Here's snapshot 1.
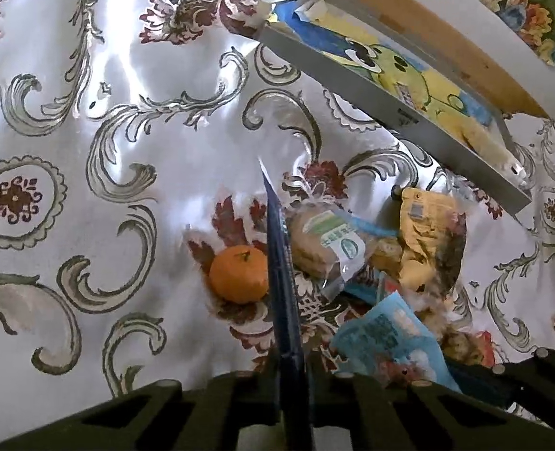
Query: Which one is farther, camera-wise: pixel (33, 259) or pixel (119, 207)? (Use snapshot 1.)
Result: pixel (119, 207)
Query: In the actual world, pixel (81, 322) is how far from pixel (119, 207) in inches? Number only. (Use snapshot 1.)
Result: 3.1
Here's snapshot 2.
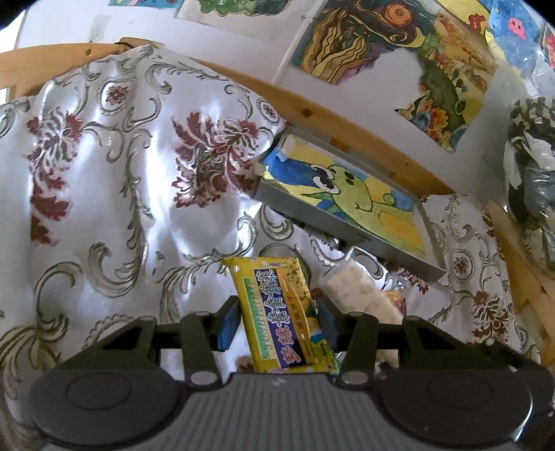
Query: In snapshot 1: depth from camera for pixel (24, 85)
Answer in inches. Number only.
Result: 7.8
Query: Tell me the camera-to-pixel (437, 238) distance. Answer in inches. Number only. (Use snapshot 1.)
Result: 11.6
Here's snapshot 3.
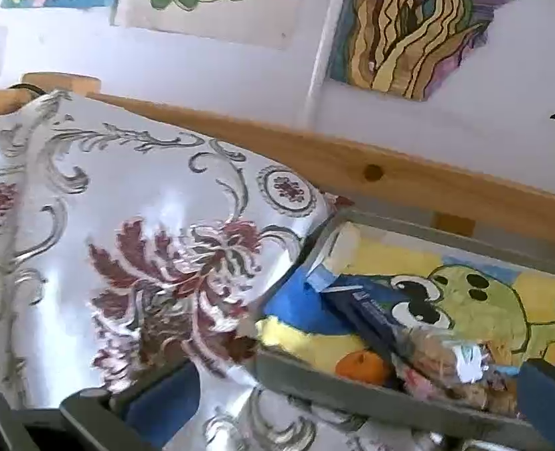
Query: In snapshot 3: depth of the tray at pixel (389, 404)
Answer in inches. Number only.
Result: 12.6
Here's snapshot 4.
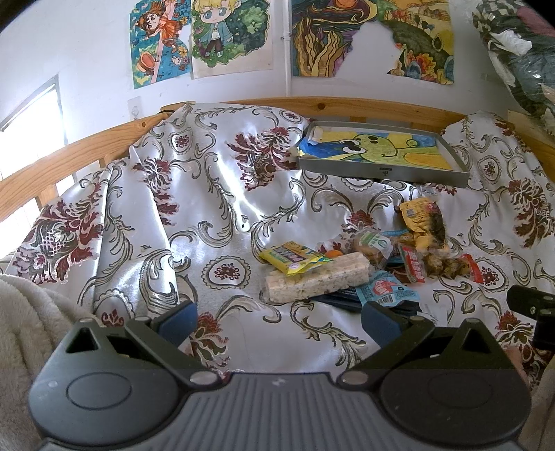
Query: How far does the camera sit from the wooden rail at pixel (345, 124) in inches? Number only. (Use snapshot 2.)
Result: 21.1
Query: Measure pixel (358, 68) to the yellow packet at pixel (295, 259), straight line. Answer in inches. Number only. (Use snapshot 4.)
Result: 26.1
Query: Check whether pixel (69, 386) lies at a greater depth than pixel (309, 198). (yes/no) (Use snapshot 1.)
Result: No
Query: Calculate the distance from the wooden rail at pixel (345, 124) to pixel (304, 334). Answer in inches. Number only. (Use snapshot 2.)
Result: 20.9
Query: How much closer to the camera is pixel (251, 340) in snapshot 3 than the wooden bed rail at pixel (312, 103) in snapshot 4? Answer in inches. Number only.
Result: 10.6
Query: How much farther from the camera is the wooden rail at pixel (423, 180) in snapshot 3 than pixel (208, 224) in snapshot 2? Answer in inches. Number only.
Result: 10.3
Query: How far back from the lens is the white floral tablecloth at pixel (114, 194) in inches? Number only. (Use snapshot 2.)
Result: 9.3
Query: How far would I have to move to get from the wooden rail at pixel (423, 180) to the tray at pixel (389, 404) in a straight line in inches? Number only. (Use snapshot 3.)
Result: 12.0
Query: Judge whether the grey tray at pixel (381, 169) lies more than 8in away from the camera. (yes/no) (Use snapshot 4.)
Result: Yes
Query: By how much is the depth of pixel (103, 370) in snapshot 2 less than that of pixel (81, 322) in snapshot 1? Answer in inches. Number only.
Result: 3.8
